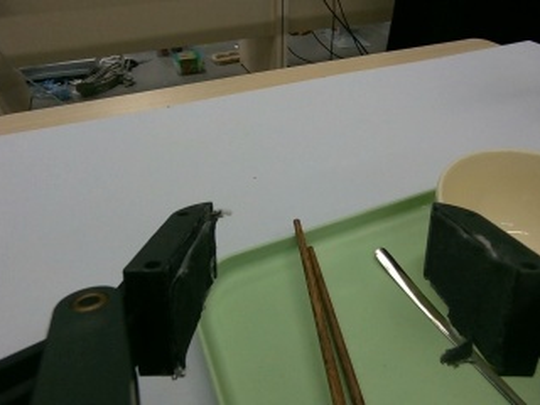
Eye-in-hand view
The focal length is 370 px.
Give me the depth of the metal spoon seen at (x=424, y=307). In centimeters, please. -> 21.4
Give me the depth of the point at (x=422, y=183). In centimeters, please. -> 30.9
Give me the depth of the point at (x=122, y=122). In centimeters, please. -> 38.9
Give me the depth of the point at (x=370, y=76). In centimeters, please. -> 47.9
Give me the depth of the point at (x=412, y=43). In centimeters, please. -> 132.7
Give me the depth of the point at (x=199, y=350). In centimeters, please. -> 20.0
